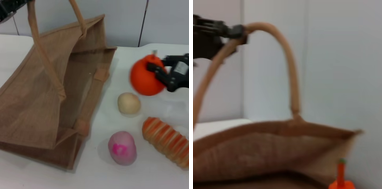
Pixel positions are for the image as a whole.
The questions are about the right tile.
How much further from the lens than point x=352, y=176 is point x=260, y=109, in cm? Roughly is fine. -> That's about 40 cm.
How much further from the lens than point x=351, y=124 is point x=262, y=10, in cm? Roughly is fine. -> 33 cm more distance.
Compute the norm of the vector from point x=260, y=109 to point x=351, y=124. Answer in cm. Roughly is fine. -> Roughly 49 cm.
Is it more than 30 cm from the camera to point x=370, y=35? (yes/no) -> yes
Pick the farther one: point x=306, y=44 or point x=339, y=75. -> Point x=306, y=44, by depth.
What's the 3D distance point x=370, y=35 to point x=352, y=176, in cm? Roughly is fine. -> Approximately 31 cm.
